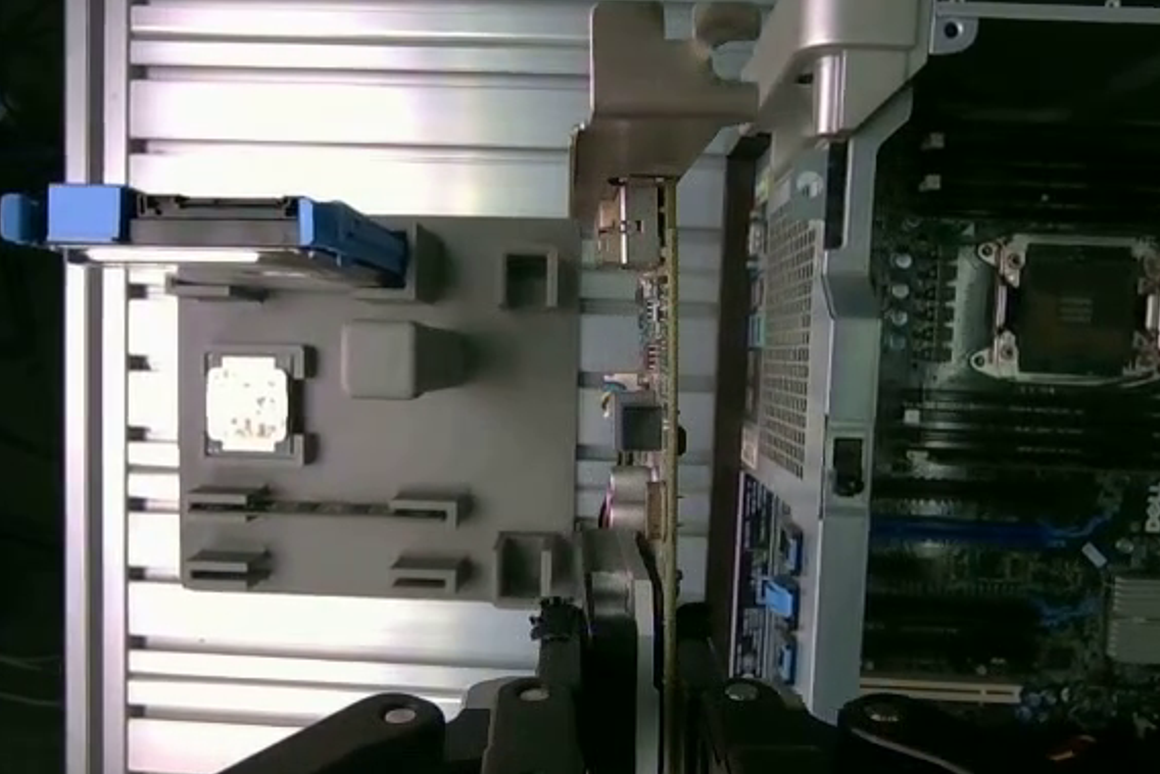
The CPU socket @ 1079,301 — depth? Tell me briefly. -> The distance between the lens and the CPU socket @ 1079,301 is 409 millimetres.
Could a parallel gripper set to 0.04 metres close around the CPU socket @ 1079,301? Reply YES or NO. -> NO
